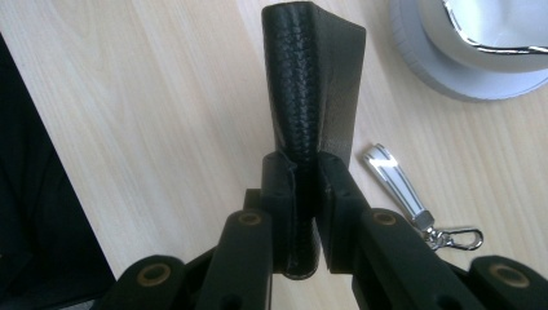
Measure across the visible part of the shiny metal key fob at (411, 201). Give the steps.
Actual size ≈ 13.1 cm
Opposite edges: (363, 158), (467, 250)
Apparent size = √((467 - 363)² + (250 - 158)²) = 139 px
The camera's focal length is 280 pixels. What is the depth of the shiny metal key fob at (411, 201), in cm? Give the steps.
Distance = focal length · actual size / apparent size = 280 · 13.1 / 139 = 26.4 cm
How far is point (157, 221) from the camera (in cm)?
24.5
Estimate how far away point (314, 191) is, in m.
0.097
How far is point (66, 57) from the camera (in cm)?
23.2
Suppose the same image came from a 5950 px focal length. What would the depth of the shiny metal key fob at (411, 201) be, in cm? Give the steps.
Distance = focal length · actual size / apparent size = 5950 · 13.1 / 139 = 560.8 cm
